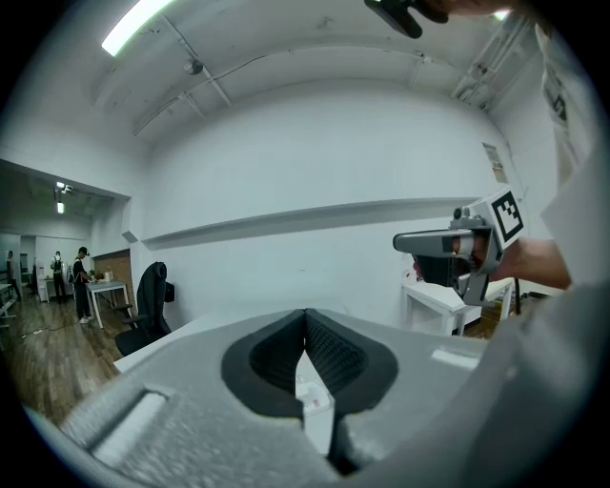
**Question:** What's the distance from my viewpoint to point x=297, y=301?
a. 247.4 cm
b. 116.9 cm
**Answer:** b

**Question:** From the camera, how far is point x=302, y=222?
a. 128.0 cm
b. 259.5 cm
c. 526.1 cm
d. 1066.9 cm
**Answer:** a

**Question:** Looking at this photo, what's the depth of point x=297, y=148?
a. 29.2 cm
b. 115.3 cm
c. 73.0 cm
d. 46.2 cm
**Answer:** b

**Question:** distance camera point x=426, y=235
a. 5.6 cm
b. 13.3 cm
c. 8.6 cm
d. 3.6 cm
**Answer:** b

**Question:** is point x=414, y=320 nearer to camera compared to point x=396, y=243
a. Yes
b. No
**Answer:** b

